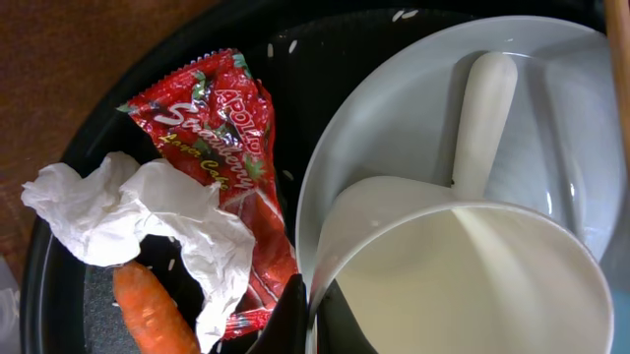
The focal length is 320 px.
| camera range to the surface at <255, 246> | 14.7 centimetres |
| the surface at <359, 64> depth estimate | 15.1 centimetres |
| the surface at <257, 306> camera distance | 14.7 centimetres |
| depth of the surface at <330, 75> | 15.1 centimetres |
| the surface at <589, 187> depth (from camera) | 16.2 centimetres |
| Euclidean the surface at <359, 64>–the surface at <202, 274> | 11.8 centimetres |
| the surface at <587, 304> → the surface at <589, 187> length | 7.6 centimetres |
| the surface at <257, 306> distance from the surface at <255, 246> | 2.8 centimetres |
